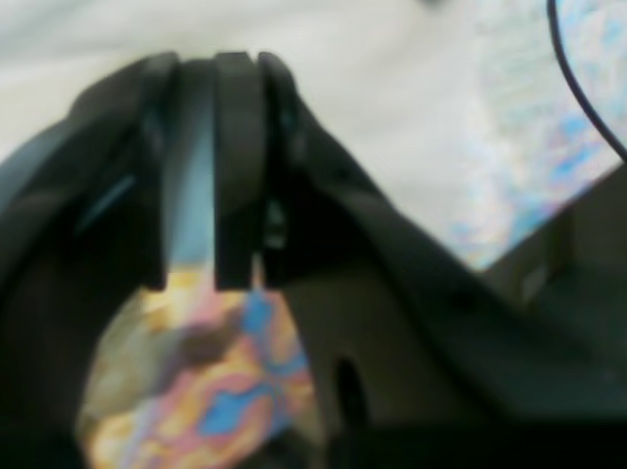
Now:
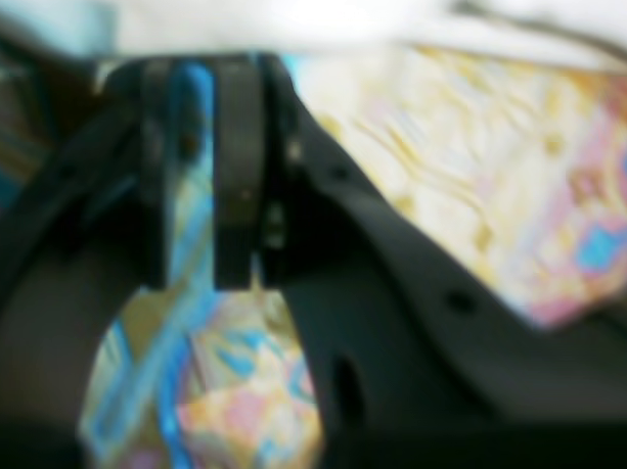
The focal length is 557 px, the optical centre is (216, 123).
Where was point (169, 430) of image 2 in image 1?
out of view
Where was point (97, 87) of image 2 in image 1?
moved
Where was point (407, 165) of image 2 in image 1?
out of view
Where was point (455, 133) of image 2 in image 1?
hidden
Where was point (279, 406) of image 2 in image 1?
out of view
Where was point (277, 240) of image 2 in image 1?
on the gripper
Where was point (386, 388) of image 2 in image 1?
on the gripper
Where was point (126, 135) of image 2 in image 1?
on the gripper
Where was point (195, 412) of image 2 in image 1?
out of view
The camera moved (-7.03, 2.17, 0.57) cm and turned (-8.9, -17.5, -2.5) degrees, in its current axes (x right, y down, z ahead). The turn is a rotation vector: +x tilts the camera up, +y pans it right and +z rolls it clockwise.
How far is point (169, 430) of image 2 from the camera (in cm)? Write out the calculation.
Match in image 1: out of view, so can't triangulate
Depth by eye ≈ 14.0 cm
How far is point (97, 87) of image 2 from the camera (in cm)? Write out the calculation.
Match in image 1: it moved, so can't triangulate
Depth by eye ≈ 10.8 cm
